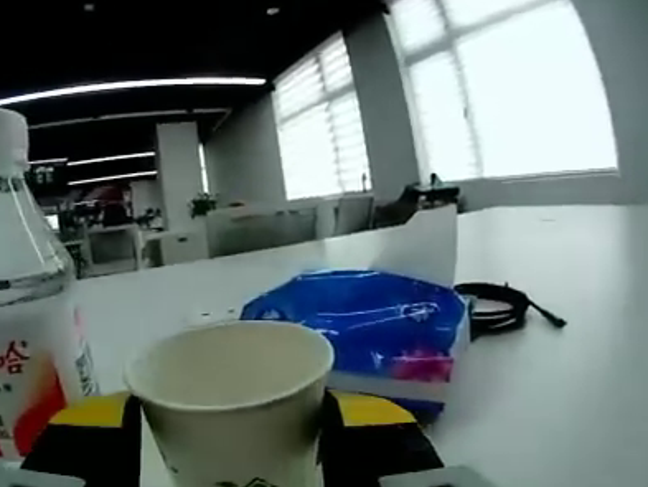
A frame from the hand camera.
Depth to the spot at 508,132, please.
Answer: 2.29 m
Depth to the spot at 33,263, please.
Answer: 0.08 m
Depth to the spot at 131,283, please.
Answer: 0.71 m
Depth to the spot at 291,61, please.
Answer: 4.39 m
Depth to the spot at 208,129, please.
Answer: 5.52 m
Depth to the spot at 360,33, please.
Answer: 3.26 m
